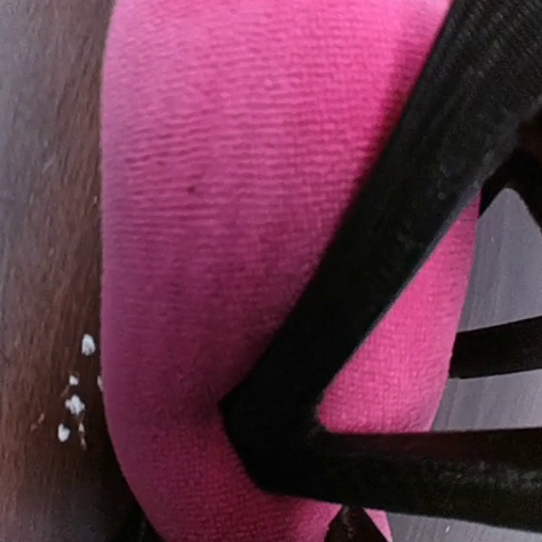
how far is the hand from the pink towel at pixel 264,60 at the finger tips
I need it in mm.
88mm.

